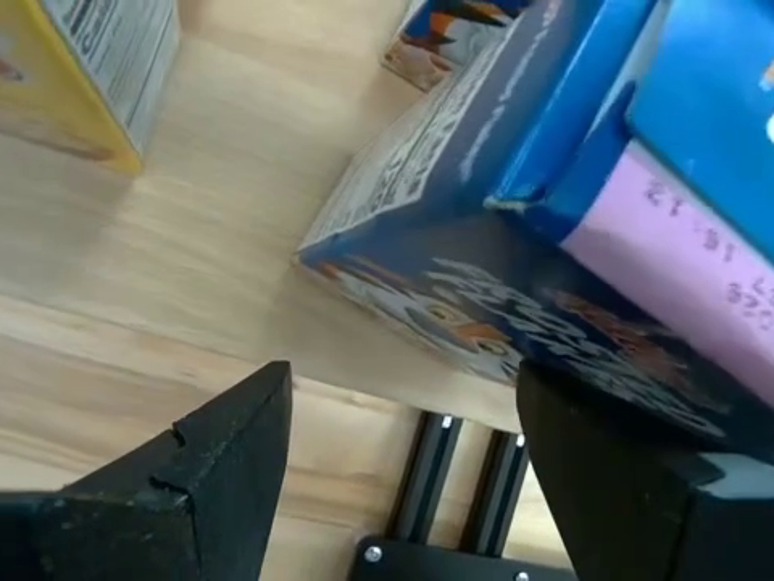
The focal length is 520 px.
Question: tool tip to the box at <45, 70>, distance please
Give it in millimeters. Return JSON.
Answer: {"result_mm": 85}

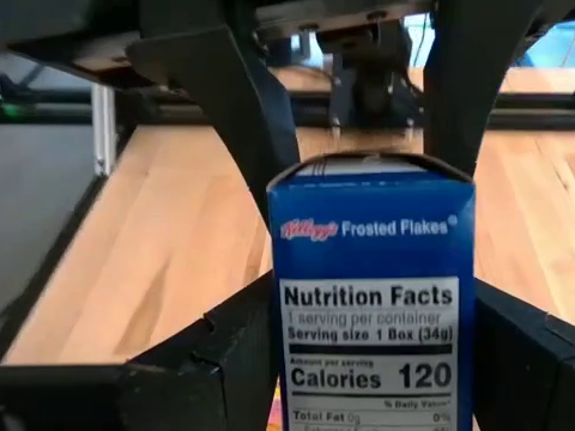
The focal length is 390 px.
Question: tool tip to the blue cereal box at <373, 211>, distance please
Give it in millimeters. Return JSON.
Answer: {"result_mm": 37}

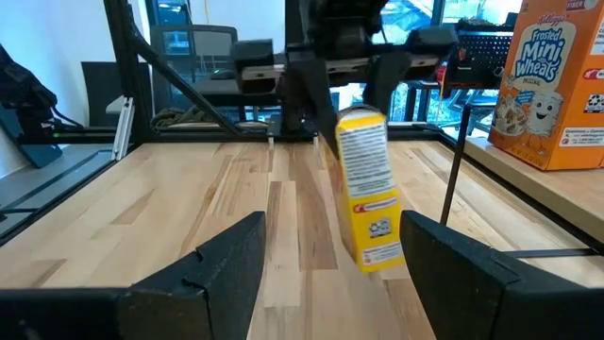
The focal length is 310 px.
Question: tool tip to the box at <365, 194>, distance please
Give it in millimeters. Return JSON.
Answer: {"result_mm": 129}

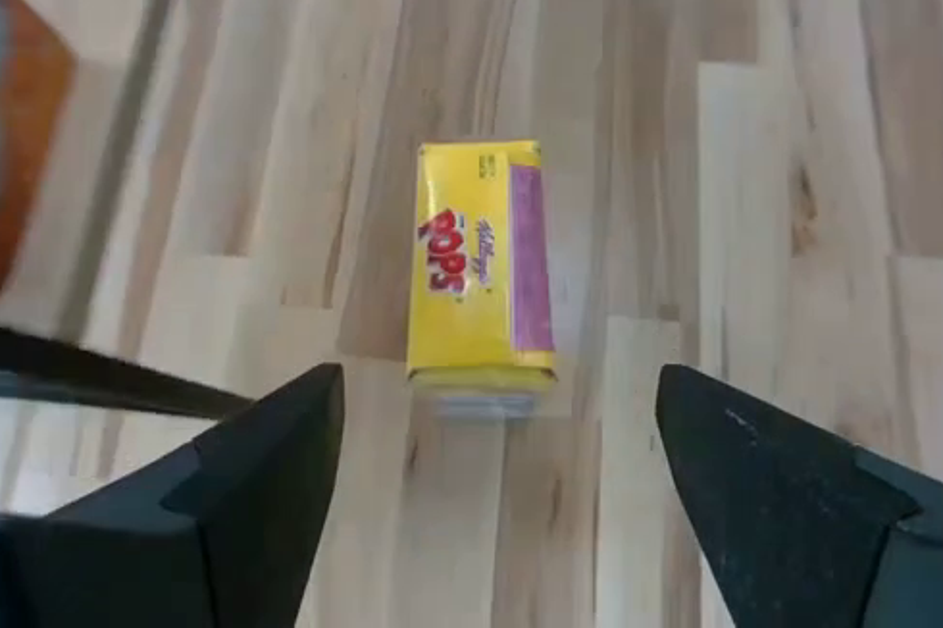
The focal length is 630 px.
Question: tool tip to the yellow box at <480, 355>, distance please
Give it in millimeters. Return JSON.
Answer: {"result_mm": 60}

